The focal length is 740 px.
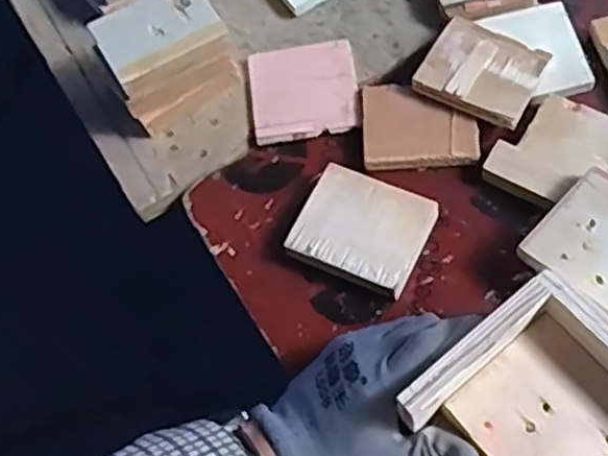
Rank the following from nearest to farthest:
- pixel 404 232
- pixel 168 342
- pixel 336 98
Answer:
pixel 404 232
pixel 336 98
pixel 168 342

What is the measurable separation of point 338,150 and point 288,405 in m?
0.216

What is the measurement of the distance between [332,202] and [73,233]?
2.600 ft

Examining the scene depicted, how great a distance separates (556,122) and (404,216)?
14.5 cm

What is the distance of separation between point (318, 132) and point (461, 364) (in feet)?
0.830

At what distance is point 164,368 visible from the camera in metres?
1.290

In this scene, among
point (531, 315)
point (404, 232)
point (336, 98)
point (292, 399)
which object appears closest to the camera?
point (531, 315)

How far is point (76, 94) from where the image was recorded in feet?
2.129

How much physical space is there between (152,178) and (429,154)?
217mm

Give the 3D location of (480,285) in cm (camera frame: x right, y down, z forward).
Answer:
(13.0, 4.2, 53.2)

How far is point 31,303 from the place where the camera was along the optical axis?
4.093 feet

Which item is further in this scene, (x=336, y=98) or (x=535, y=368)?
(x=336, y=98)

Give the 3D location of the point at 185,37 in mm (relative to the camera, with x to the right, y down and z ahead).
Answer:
(-88, -146, 590)

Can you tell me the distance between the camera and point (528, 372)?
437 mm

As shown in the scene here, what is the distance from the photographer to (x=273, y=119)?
24.08 inches

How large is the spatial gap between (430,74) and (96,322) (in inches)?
33.59

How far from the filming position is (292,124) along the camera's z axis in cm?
60.8

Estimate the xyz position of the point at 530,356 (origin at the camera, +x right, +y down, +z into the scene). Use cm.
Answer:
(13.9, 7.9, 44.0)

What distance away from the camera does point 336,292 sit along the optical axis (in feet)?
1.789

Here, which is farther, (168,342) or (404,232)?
(168,342)

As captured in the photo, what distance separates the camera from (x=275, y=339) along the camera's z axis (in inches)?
20.96

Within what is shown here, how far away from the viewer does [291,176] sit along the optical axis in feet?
1.948

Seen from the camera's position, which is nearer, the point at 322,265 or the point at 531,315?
the point at 531,315
